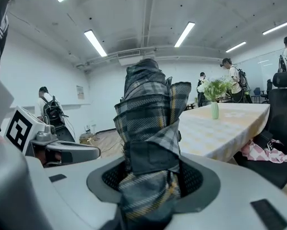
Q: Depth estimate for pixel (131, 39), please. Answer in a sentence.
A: It's roughly 8.8 feet from the lens.
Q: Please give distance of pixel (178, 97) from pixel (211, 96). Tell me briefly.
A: Roughly 2.0 feet in a straight line.
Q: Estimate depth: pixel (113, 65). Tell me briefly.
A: 12.4 feet from the camera.
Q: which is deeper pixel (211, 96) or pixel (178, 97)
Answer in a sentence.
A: Pixel (211, 96) is the more distant one.
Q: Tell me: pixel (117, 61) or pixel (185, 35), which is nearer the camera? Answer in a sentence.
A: Pixel (185, 35) is nearer.
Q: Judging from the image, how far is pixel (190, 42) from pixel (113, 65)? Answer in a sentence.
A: I get 14.4 feet.
